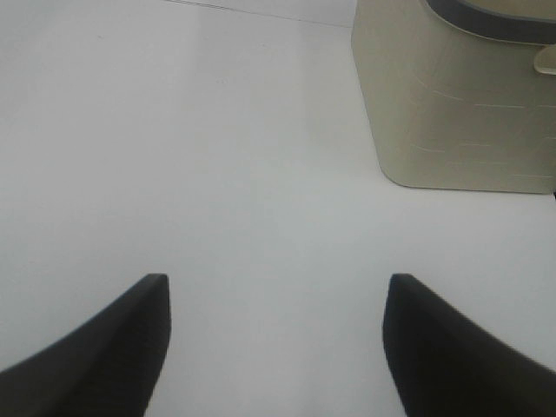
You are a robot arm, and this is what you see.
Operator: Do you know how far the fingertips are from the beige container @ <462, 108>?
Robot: 34.2 cm
